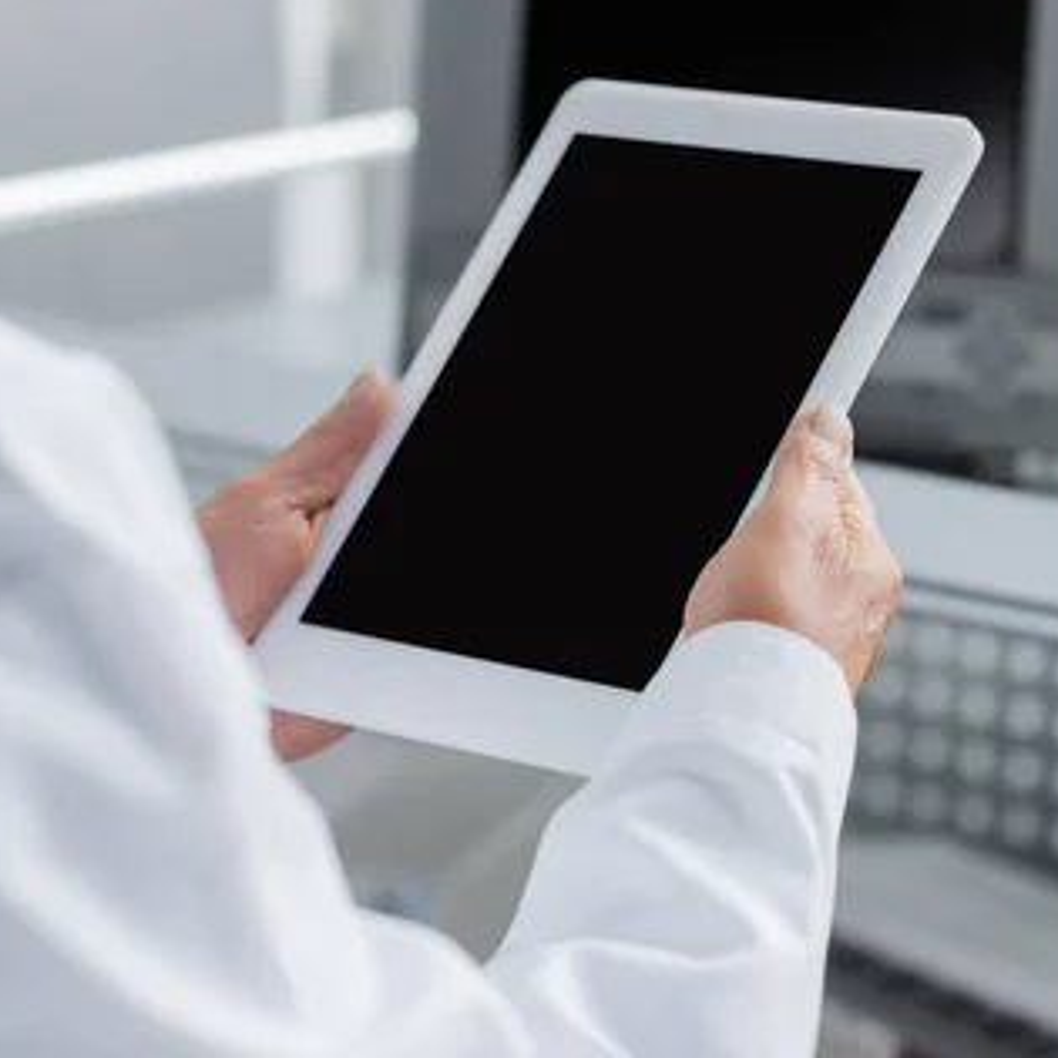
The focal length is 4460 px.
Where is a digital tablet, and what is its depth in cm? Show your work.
Pixel: (609, 411)
Edge pixels: (361, 727), (844, 109)
Apparent size = √((844 - 361)² + (727 - 109)²) = 784 px
Physical size ≈ 27.2 cm
Distance from the camera = focal length × physical size / apparent size = 4460 × 27.2 / 784 = 154.7 cm
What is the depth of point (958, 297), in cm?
190.1
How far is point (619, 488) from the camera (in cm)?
153.3
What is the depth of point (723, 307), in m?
1.55
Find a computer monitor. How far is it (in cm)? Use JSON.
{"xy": [824, 21], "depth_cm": 188.6}
